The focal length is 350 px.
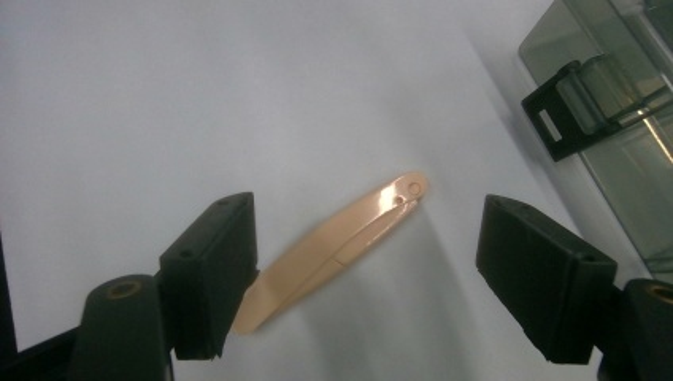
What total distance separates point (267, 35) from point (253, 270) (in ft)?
0.327

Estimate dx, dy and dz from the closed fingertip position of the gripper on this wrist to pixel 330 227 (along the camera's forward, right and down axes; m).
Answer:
(0.008, -0.011, 0.006)

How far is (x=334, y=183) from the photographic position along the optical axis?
0.425 ft

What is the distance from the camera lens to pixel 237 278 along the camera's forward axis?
8.1cm

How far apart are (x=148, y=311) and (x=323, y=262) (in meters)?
0.067

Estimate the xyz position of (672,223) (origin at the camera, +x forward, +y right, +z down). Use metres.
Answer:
(0.108, 0.106, 0.010)

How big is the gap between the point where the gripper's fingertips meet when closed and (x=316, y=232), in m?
0.019

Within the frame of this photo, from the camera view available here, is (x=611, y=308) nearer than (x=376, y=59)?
Yes

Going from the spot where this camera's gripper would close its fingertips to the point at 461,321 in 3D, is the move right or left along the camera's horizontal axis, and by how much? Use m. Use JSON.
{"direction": "right", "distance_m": 0.034}

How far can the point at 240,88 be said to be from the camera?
13.9cm

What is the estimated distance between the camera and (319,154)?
13.2cm

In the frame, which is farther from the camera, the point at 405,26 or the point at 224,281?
the point at 405,26

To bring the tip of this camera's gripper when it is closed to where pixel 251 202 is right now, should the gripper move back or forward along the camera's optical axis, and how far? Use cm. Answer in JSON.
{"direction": "back", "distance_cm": 2.0}

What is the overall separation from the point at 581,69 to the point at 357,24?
0.086m

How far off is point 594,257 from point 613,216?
0.286 feet

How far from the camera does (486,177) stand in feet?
0.432

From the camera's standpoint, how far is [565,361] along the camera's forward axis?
0.220 ft

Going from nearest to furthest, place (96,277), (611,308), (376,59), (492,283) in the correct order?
(611,308) → (492,283) → (96,277) → (376,59)

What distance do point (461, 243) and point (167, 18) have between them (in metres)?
0.152

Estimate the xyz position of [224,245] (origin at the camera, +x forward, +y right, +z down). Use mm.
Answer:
(73, -24, 12)

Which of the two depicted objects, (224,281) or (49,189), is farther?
(49,189)

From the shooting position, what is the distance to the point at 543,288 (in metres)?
0.070

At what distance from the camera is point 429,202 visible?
0.128m

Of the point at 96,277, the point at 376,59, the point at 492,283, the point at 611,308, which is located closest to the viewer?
the point at 611,308

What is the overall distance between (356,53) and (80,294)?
0.448ft

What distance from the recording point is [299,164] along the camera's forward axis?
13.1 cm

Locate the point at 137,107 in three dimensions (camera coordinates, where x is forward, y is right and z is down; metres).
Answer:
(0.136, -0.079, -0.033)
